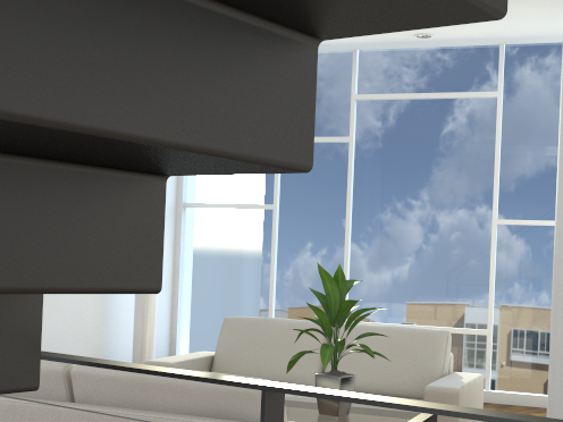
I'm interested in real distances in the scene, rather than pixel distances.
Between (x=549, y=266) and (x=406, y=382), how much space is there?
207cm

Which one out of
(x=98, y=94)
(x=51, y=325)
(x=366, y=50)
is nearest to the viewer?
(x=98, y=94)

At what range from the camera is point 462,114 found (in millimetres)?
7003

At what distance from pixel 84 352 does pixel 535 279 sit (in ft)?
9.85

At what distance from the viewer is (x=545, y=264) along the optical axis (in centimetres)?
677

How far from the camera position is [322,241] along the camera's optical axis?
725 centimetres

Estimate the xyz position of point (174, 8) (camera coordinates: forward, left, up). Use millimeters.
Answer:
(1056, 112, 211)

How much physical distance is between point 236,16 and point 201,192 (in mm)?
6449

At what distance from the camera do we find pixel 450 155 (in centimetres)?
701

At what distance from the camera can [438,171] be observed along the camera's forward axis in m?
7.03

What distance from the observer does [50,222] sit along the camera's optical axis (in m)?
1.24

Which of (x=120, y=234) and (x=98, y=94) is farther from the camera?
(x=120, y=234)

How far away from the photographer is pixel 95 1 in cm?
96

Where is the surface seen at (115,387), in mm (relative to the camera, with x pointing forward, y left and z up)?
(2803, 470, -499)

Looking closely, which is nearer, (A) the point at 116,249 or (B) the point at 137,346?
(A) the point at 116,249

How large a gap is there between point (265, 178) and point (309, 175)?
338 millimetres

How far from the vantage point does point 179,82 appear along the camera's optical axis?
3.49 feet

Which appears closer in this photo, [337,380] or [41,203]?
[41,203]

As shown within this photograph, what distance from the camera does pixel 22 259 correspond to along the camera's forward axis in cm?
120

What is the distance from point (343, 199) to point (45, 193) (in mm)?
6040

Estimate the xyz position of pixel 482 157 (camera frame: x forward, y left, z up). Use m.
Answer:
(6.94, -1.36, 0.36)

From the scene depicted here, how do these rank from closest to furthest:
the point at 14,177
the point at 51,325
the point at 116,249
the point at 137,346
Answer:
the point at 14,177 → the point at 116,249 → the point at 51,325 → the point at 137,346

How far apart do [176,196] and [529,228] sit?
8.41 feet
